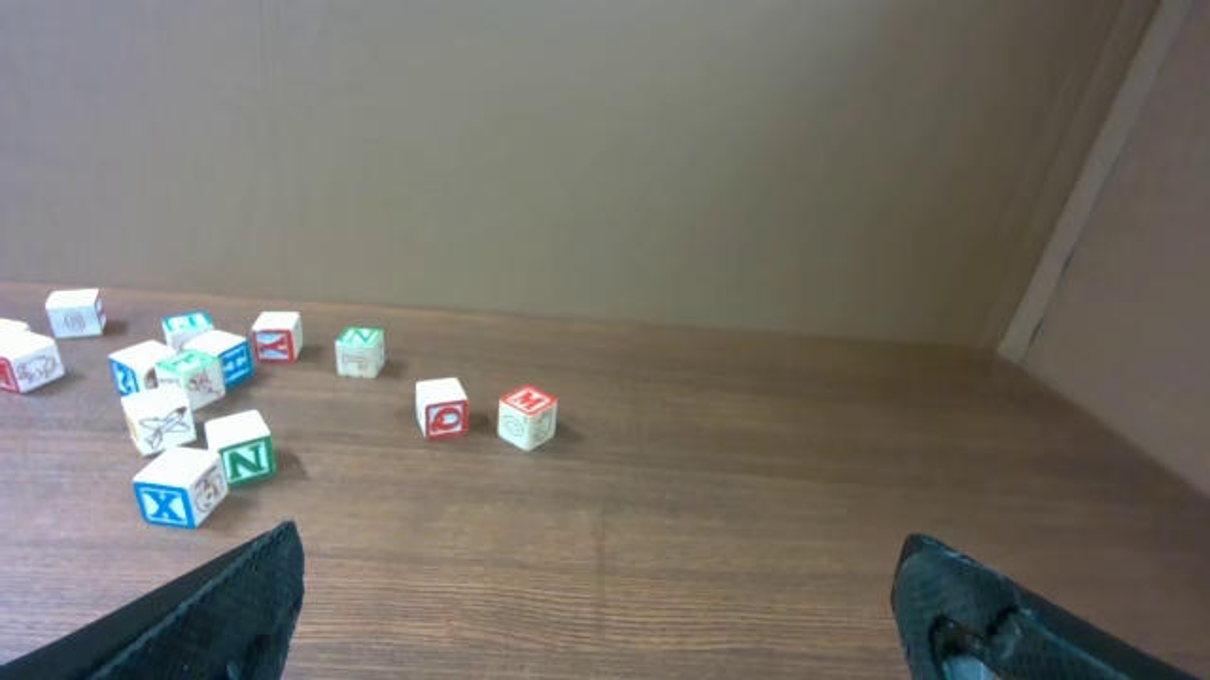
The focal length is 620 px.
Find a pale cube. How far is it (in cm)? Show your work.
Position in the image: (182, 480)
Opposite edges: (180, 448), (180, 527)
Span in pixels = 527 - 448 = 79 px
Actual span ~ 4.3 cm
Depth = focal length * actual span / span in pixels = 620 * 4.3 / 79 = 33.7 cm
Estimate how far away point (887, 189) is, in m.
0.607
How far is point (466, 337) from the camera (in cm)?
57.6
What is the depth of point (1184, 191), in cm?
52.6
